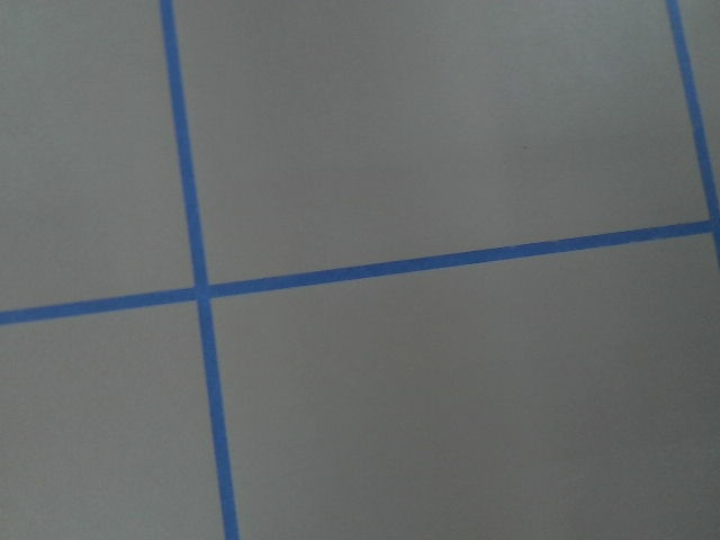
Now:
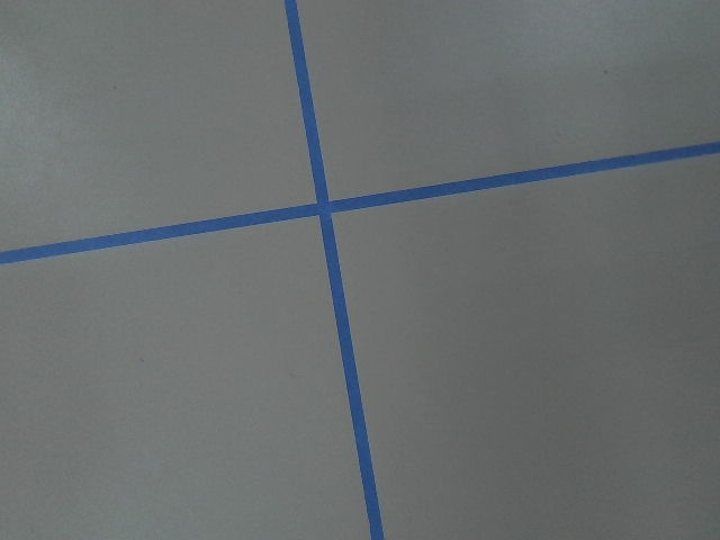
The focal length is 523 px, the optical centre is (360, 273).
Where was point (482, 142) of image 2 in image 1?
[383, 222]
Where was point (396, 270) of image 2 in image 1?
[281, 365]
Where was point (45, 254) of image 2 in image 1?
out of view
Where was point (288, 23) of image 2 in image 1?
[171, 82]
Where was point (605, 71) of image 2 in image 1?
[525, 147]
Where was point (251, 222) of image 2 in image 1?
[118, 306]
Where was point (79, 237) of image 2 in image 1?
out of view
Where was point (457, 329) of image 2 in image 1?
[346, 432]
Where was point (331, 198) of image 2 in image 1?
[211, 282]
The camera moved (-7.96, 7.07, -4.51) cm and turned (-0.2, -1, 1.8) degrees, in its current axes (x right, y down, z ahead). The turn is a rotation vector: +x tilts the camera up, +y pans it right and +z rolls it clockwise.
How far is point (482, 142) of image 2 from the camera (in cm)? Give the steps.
Same point in image 1: (383, 222)
Lens distortion: small
With the camera's turn undone = (383, 222) rotated by (0.2, 1, -1.8) degrees = (391, 219)
Parallax in x = 391 - 482 = -91 px
Pixels from centre = 391 - 360 = 31 px
Depth = (focal length * move right - pixels from centre * move ahead) / parallax = (523 * (-7.96) - 31 * (-4.51)) / (-91) = (-4163.08 - (-139.81)) / (-91) = -4023.27 / (-91) = 44.2 cm
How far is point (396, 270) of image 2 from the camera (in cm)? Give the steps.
Same point in image 1: (281, 365)
Lens distortion: small
With the camera's turn undone = (281, 365) rotated by (0.2, 1, -1.8) degrees = (293, 365)
Parallax in x = 293 - 396 = -103 px
Pixels from centre = 293 - 360 = -67 px
Depth = (focal length * move right - pixels from centre * move ahead) / parallax = (523 * (-7.96) - (-67) * (-4.51)) / (-103) = (-4163.08 - 302.17) / (-103) = -4465.25 / (-103) = 43.4 cm
